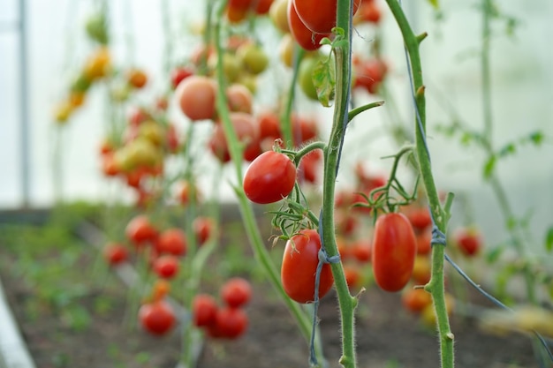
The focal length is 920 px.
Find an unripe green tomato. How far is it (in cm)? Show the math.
Pixel: (307, 77)
Edges: (306, 57), (308, 97)
Size in pixels = sqrt((308 - 306)**2 + (97 - 57)**2) = 40 px
Real size ~ 4.8 cm
Distance = focal length * real size / size in pixels = 920 * 4.8 / 40 = 110.4 cm
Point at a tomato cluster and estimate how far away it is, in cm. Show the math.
Pixel: (225, 312)
Edges: (203, 328), (250, 285)
Size in pixels = sqrt((250 - 203)**2 + (328 - 285)**2) = 64 px
Real size ~ 9.0 cm
Distance = focal length * real size / size in pixels = 920 * 9.0 / 64 = 129.4 cm
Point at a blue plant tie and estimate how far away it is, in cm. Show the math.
Pixel: (315, 298)
Edges: (311, 365), (321, 238)
Size in pixels = sqrt((321 - 311)**2 + (365 - 238)**2) = 127 px
Real size ~ 9.4 cm
Distance = focal length * real size / size in pixels = 920 * 9.4 / 127 = 68.1 cm
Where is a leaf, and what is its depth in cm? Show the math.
Pixel: (324, 80)
Edges: (324, 58), (325, 107)
Size in pixels = sqrt((325 - 324)**2 + (107 - 58)**2) = 49 px
Real size ~ 3.6 cm
Distance = focal length * real size / size in pixels = 920 * 3.6 / 49 = 67.6 cm
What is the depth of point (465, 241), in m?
1.55
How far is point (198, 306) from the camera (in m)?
1.29
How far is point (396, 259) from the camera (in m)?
0.77
